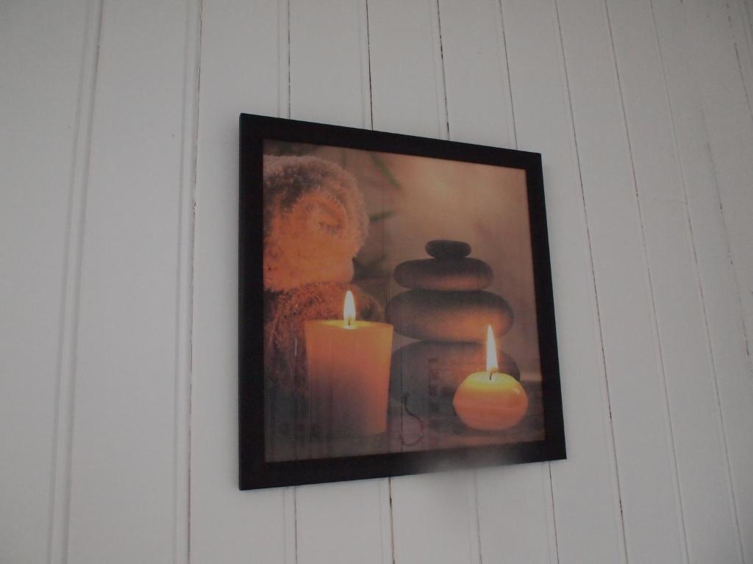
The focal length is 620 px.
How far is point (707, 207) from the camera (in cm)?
81.0
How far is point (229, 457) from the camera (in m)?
0.564
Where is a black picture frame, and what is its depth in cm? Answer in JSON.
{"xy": [256, 312], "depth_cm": 57.2}
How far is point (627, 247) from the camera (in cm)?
75.6
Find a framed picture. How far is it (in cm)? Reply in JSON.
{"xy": [389, 307], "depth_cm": 61.7}
